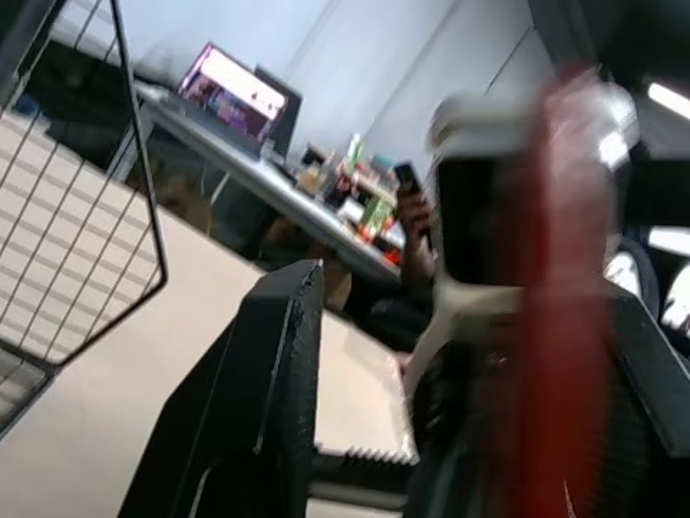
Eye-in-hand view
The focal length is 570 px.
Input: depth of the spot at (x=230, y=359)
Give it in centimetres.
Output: Somewhere near 7.2 centimetres.
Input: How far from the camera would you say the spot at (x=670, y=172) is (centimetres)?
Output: Close to 12.0 centimetres.
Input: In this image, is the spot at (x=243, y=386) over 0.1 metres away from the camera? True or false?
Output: False
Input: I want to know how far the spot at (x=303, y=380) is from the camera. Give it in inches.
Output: Looks like 3.2 inches.
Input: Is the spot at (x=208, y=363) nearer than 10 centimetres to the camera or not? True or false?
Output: True
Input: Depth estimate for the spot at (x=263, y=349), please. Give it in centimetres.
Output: Roughly 7.2 centimetres.
